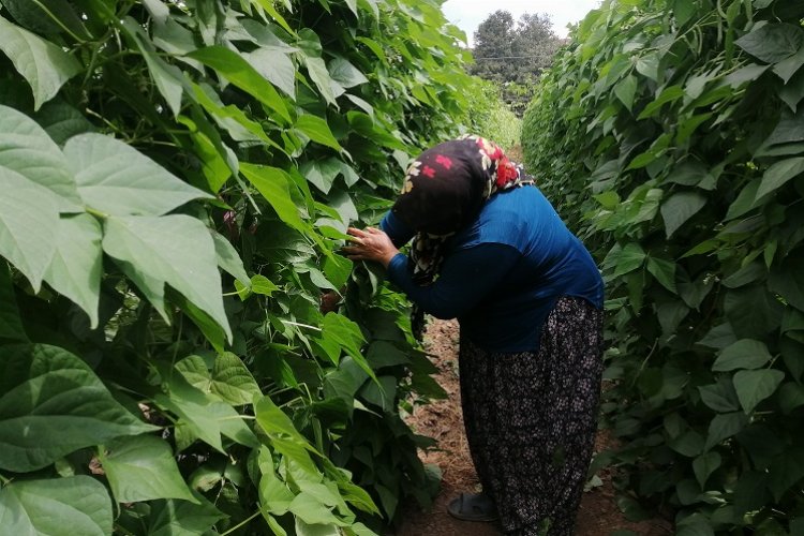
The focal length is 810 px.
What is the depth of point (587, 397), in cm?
252.2
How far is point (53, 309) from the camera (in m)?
1.215
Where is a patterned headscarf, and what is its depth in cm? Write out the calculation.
Position in the image: (449, 197)
Edges: (413, 324), (486, 139)
Span in the image = sqrt((486 - 413)^2 + (324 - 139)^2) = 199 px
Physical span ≈ 52.4 cm
Depth = focal length * physical span / span in the image = 810 * 52.4 / 199 = 213.3 cm
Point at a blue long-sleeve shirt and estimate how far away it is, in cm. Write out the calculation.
Position in the image: (503, 271)
Edges: (393, 282), (593, 261)
Span in the image = sqrt((593 - 393)^2 + (282 - 261)^2) = 201 px
Physical span ≈ 57.2 cm
Depth = focal length * physical span / span in the image = 810 * 57.2 / 201 = 230.5 cm
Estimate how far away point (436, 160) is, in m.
2.121
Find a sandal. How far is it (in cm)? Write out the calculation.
Position in the image: (473, 507)
Edges: (448, 505), (496, 509)
Span in the image = sqrt((496 - 448)^2 + (509 - 505)^2) = 48 px
Physical span ≈ 17.2 cm
Depth = focal length * physical span / span in the image = 810 * 17.2 / 48 = 290.2 cm
